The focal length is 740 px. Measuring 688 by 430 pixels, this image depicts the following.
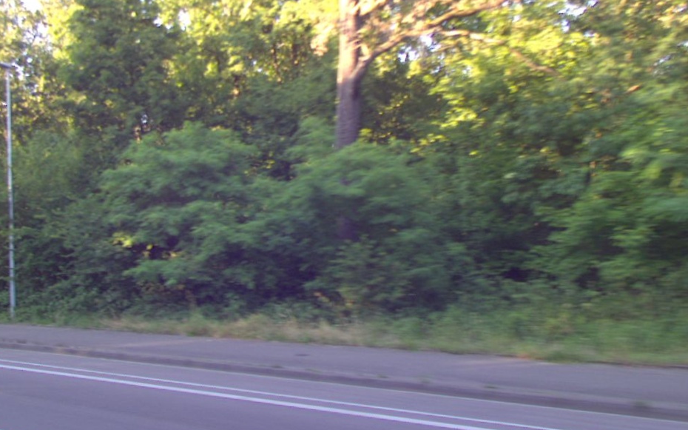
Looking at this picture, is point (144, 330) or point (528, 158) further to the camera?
point (528, 158)

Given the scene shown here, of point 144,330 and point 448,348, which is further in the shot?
point 144,330

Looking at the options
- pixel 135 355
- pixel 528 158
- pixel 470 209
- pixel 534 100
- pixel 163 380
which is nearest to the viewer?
pixel 163 380

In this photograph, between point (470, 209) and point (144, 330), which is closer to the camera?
point (144, 330)

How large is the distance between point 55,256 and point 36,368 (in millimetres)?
12257

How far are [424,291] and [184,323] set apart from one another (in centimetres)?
621

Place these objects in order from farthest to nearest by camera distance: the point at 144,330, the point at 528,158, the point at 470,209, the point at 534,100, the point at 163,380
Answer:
the point at 470,209 > the point at 534,100 > the point at 528,158 > the point at 144,330 > the point at 163,380

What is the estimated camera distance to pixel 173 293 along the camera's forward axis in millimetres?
21336

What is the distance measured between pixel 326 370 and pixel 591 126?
40.7ft

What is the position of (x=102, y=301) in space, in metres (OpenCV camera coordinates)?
(-7.52, 2.60, 22.12)

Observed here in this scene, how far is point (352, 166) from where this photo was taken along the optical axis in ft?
62.6

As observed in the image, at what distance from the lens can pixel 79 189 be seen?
26489 millimetres

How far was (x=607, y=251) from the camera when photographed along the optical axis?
19613 mm

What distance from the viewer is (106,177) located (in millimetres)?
22247

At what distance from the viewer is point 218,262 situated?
2037 centimetres

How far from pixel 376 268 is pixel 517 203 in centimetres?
576

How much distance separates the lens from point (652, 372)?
1261 centimetres

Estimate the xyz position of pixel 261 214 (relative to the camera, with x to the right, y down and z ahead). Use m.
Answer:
(-2.52, -0.02, 22.19)

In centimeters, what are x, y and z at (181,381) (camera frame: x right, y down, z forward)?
(-270, 269, 1192)

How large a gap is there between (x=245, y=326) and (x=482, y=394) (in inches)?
330

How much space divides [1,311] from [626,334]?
20.1m

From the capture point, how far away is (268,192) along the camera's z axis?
75.8ft

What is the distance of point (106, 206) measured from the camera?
22.3 m
